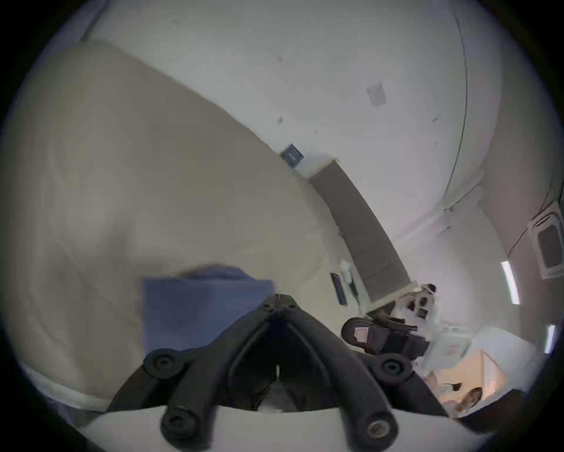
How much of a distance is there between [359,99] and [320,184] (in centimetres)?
80.0

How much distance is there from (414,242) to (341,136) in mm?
4755

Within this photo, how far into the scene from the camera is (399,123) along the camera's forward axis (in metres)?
1.21

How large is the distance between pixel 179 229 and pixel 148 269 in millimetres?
96

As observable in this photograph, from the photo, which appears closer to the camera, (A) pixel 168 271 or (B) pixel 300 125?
(A) pixel 168 271

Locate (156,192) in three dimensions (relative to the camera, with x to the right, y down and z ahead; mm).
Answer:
(-231, -62, 246)

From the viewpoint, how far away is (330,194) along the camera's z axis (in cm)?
127.4

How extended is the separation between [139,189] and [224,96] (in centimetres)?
91.2

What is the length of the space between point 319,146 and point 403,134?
108.8cm

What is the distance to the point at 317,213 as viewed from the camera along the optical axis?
3.333ft

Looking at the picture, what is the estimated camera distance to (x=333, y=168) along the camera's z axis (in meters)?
1.35

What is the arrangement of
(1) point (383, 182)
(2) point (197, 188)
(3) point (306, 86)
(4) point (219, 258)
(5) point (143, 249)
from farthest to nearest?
(1) point (383, 182) → (3) point (306, 86) → (2) point (197, 188) → (4) point (219, 258) → (5) point (143, 249)

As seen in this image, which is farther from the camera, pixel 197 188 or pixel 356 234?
pixel 356 234

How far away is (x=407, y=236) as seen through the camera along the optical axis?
4.08m

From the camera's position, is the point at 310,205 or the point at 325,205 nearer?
the point at 310,205

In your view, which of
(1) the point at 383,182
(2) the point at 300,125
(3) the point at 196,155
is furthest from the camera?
(1) the point at 383,182

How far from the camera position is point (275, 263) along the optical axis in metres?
0.43

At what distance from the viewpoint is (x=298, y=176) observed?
1236 millimetres

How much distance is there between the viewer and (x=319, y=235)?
0.82 m

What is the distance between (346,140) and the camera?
1.30 meters

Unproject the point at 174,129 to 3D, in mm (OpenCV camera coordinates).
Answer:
(-318, -285, 367)

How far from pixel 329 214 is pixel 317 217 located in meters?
0.24

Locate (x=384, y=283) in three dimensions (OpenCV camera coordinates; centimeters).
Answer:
(61.3, 34.2, 84.9)
